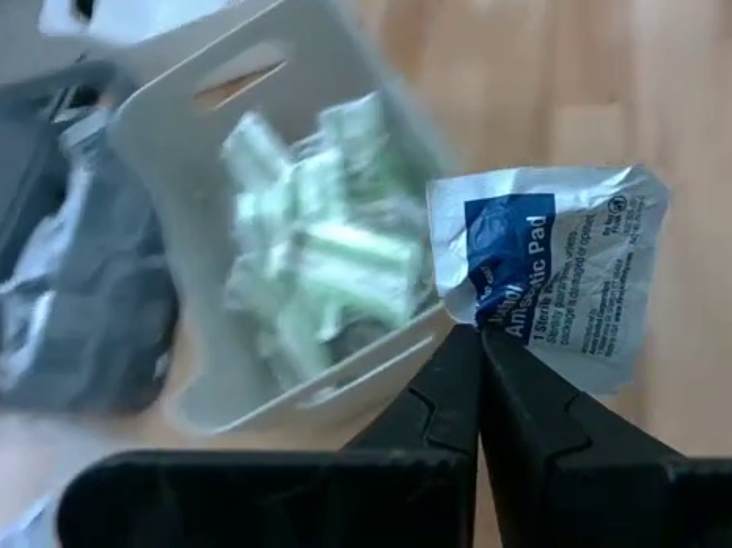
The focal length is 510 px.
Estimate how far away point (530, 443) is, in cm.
6.8
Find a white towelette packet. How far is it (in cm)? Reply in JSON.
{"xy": [545, 233], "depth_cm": 9.9}
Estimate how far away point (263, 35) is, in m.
0.270
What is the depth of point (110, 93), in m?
0.306
